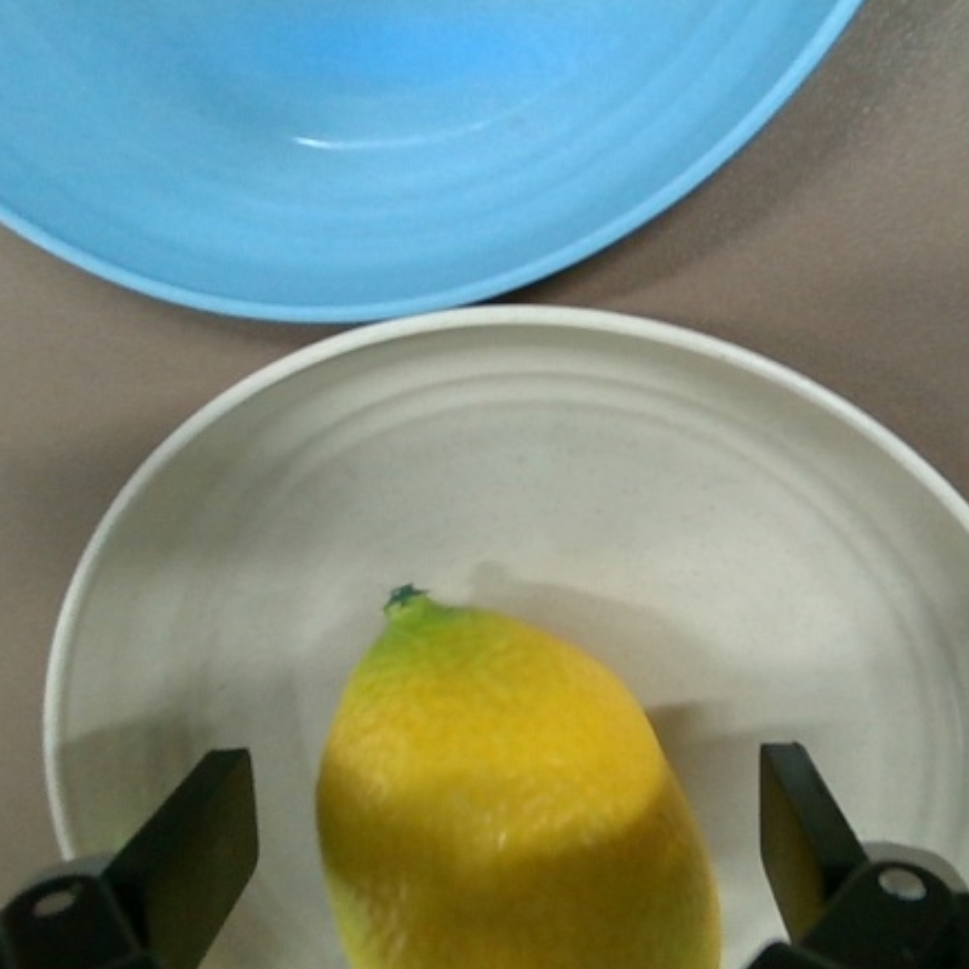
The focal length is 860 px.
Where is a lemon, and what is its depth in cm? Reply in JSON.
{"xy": [508, 828], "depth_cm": 12.7}
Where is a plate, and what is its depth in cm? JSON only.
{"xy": [628, 484], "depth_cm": 15.2}
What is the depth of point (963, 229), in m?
0.150
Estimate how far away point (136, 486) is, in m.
0.149
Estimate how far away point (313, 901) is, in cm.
17.9
